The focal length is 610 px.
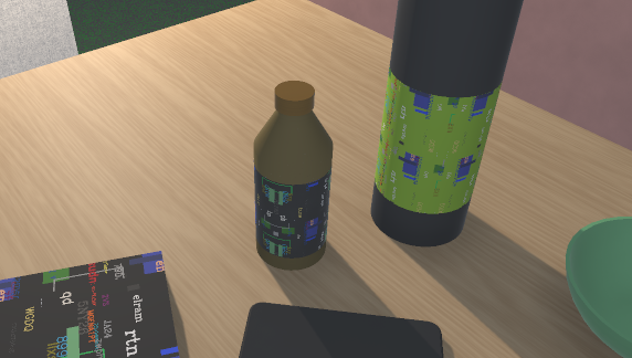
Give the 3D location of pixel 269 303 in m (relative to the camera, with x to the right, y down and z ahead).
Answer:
(-0.038, 0.100, 0.484)

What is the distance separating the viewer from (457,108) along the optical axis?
0.465m

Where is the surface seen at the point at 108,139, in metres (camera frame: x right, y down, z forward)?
(-0.232, -0.044, 0.666)

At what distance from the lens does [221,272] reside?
51.8 cm

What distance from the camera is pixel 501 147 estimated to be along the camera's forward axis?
68.3 cm

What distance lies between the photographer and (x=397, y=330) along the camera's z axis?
470mm

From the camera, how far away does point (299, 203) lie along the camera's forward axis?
0.478 metres

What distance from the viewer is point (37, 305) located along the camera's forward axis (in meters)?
0.445

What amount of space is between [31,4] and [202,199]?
152.4 centimetres

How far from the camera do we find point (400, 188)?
52.5 centimetres

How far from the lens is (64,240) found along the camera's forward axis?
0.539 metres
